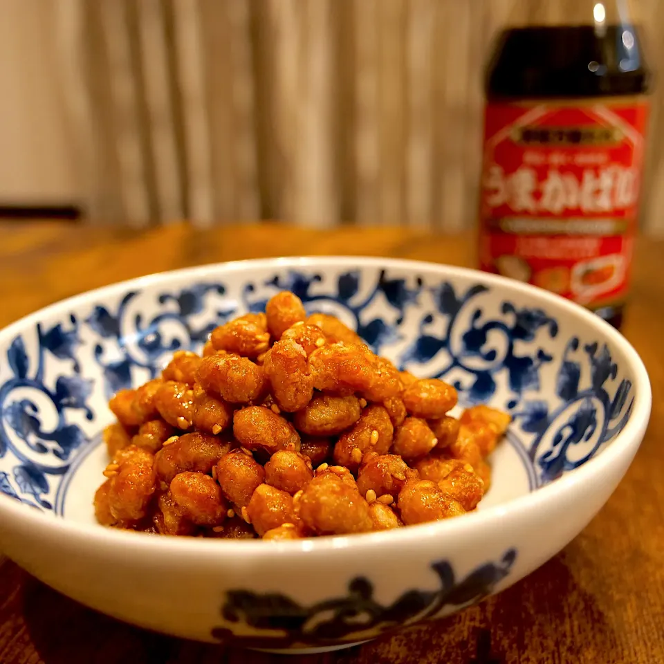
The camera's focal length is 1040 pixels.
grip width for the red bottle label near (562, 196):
65 mm
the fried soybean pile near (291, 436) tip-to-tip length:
98 mm
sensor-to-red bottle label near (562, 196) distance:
351 mm
